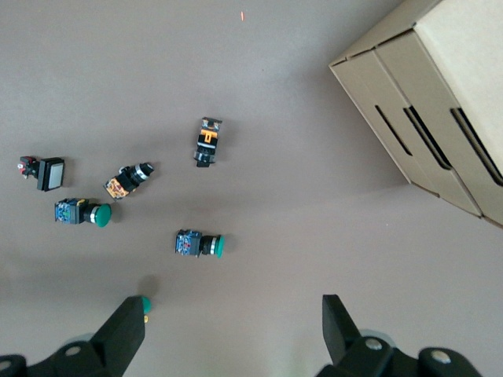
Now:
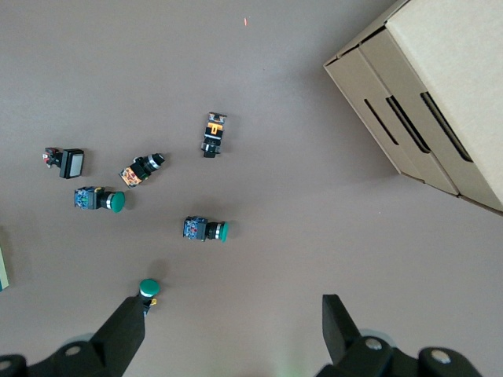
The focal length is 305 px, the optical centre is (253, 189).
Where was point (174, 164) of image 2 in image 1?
[165, 174]
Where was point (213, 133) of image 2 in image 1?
[207, 141]
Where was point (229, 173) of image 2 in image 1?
[225, 183]
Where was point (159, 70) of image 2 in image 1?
[146, 70]
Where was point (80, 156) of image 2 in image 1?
[60, 166]
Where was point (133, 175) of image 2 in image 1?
[119, 187]
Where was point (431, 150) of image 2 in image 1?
[454, 167]
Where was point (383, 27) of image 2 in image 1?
[411, 30]
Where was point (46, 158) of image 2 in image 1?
[22, 168]
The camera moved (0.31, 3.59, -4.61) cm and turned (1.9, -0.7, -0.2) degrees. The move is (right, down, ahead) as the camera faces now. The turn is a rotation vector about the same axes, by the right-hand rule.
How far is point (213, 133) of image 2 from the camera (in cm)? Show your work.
Match in image 1: (207, 141)
Lens distortion: small
Corrected for the turn = (207, 141) rotated by (-1.9, 0.7, 0.2) degrees = (211, 151)
Parallax in y = 151 − 133 = 18 px
Pixels from centre = 151 − 189 = -38 px
Depth = (focal length × move down − pixels from centre × move ahead) / parallax = (305 × 3.59 − (-38) × (-4.61)) / 18 = (1094.95 − 175.18) / 18 = 919.77 / 18 = 51.1 cm
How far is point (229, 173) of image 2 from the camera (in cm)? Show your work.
Match in image 1: (225, 183)
Lens distortion: small
Corrected for the turn = (225, 183) rotated by (-1.9, 0.7, 0.2) degrees = (229, 193)
Parallax in y = 193 − 173 = 20 px
Pixels from centre = 193 − 189 = 4 px
Depth = (focal length × move down − pixels from centre × move ahead) / parallax = (305 × 3.59 − 4 × (-4.61)) / 20 = (1094.95 − (-18.44)) / 20 = 1113.39 / 20 = 55.7 cm
